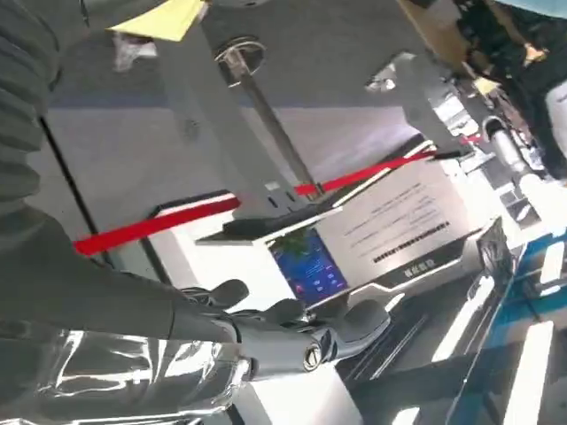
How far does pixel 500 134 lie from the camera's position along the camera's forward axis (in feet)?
5.473

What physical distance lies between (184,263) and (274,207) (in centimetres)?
248.6

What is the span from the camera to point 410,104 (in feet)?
11.301

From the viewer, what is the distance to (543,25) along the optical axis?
158.9 centimetres

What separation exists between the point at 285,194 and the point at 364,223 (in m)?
7.473

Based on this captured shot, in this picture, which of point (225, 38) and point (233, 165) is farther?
point (225, 38)

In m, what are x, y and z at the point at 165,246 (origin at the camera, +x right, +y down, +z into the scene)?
(-1.138, 0.330, 3.737)

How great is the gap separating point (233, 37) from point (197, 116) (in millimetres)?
739

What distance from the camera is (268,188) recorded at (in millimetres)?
1400

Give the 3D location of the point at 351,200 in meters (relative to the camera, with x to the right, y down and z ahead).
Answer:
(1.559, -0.273, 8.776)

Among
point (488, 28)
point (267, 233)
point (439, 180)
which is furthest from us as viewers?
point (439, 180)

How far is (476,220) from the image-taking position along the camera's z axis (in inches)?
288.61

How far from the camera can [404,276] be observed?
8.329 m

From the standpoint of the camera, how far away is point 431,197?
7.767 metres

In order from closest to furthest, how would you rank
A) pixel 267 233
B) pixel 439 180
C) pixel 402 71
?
pixel 267 233 < pixel 402 71 < pixel 439 180

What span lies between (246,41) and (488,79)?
119.6cm

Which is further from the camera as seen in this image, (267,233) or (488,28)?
(488,28)

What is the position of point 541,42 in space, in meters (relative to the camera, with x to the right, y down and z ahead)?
(1.112, -0.731, 1.603)

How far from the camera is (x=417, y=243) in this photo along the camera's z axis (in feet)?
26.456

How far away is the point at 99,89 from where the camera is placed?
1.749 meters

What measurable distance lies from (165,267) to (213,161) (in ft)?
8.631

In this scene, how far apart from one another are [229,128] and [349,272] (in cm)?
801.7
